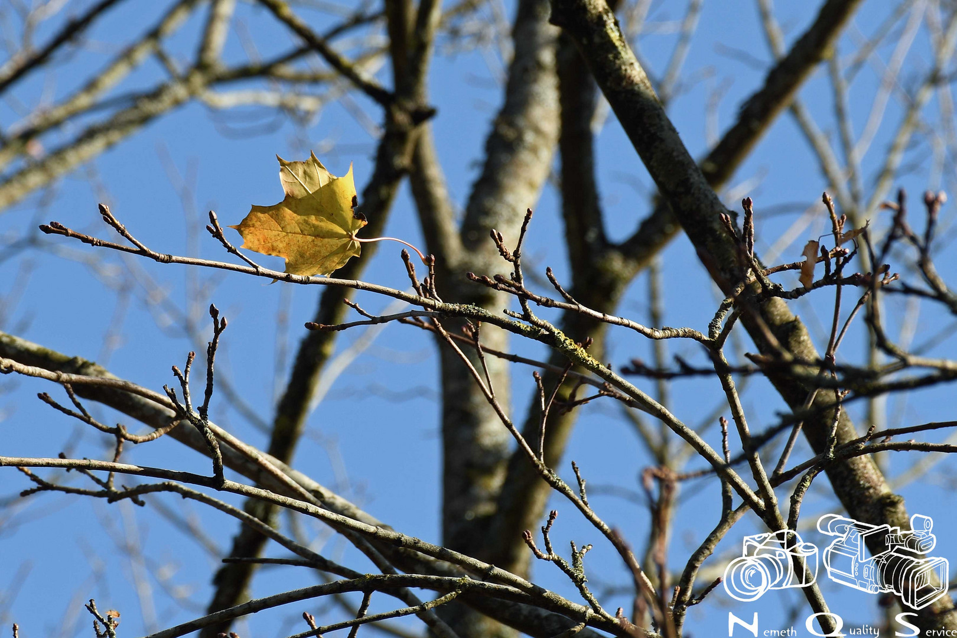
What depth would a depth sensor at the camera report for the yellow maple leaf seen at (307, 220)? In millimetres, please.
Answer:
817
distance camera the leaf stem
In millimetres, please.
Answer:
786
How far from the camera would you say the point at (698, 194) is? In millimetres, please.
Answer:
1002
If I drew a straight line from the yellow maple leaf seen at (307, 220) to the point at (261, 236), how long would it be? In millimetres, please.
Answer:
38
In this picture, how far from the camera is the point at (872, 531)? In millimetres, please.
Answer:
950
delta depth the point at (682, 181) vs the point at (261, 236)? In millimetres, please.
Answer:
207
